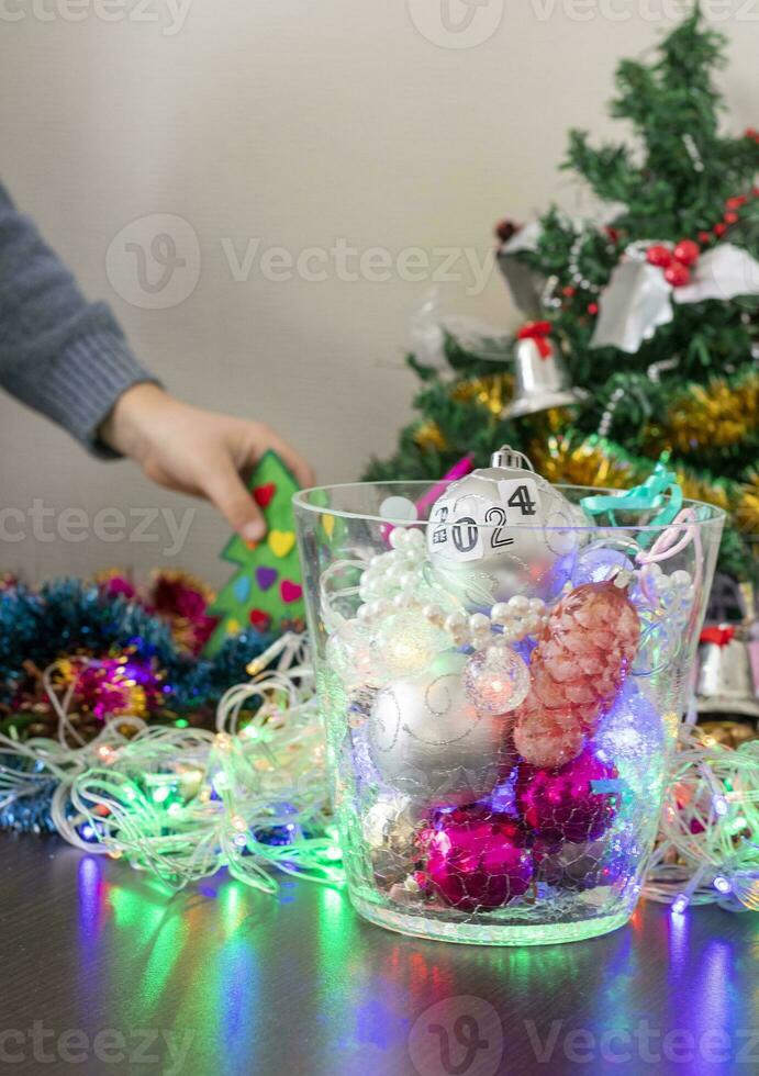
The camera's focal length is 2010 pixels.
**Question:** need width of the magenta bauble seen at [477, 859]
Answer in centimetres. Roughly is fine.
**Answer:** 5 centimetres

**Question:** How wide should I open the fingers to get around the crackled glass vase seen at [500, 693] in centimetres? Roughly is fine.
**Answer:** 21 centimetres

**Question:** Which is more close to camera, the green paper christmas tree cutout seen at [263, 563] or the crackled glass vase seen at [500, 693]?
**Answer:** The crackled glass vase

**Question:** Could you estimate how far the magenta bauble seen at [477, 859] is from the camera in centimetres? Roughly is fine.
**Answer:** 88 centimetres

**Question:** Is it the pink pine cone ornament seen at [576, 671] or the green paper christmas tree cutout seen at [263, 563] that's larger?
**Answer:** The green paper christmas tree cutout

